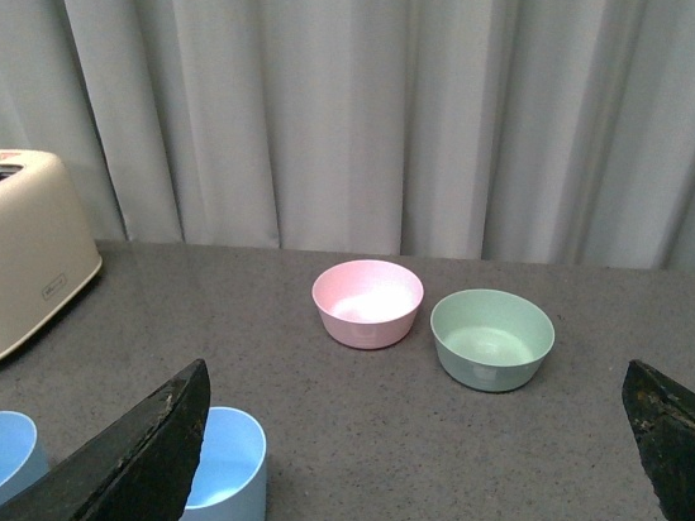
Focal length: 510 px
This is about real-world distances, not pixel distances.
As the crow flies, the spot at (x=66, y=114) to the spot at (x=667, y=226) is 78.3 centimeters.
From where the picture was taken, the spot at (x=333, y=431) is about 43.5 centimeters away.
The z-distance from the camera to the spot at (x=667, y=226) is 63.6 centimeters.
Measured from the camera, the closer of the spot at (x=605, y=149) and the spot at (x=593, y=23) is the spot at (x=593, y=23).
In the real scene, the spot at (x=605, y=149) and the spot at (x=593, y=23) are separated by 16.7 centimeters, point to point.
From the viewpoint of this photo, the spot at (x=599, y=56) is 54.8 centimeters away.
The spot at (x=239, y=219) is at a depth of 70.8 centimeters.
